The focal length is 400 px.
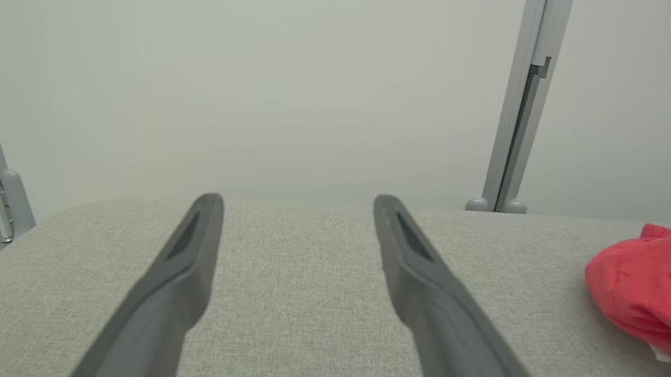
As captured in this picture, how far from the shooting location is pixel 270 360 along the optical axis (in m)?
0.258

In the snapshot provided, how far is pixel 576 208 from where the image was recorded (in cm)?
76.6

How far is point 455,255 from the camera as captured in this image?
1.227ft

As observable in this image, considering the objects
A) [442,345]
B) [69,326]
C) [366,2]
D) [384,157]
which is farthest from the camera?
[384,157]

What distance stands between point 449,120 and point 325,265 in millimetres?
452

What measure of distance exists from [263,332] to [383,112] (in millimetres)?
504

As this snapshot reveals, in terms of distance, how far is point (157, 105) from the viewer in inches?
28.30

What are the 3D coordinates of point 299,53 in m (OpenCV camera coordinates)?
(-0.060, -0.229, 0.665)

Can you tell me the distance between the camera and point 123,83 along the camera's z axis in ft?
2.303

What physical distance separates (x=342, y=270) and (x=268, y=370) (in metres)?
0.117

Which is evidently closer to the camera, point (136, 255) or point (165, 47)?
point (136, 255)

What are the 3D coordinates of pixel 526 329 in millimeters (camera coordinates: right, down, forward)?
(136, 102, 290)

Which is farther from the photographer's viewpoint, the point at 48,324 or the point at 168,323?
the point at 48,324

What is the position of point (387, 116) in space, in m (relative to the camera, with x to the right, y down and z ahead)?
(0.092, -0.126, 0.707)

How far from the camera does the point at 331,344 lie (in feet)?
0.889

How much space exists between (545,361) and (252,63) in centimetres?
59.9

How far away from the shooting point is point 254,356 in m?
0.260

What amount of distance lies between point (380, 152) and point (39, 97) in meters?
0.670

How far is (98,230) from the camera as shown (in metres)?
0.405

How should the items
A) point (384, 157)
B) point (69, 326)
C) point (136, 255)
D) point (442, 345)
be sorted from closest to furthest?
point (442, 345)
point (69, 326)
point (136, 255)
point (384, 157)

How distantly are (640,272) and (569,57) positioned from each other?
1.644ft

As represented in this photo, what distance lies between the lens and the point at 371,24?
2.097ft

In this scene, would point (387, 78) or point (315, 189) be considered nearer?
point (387, 78)
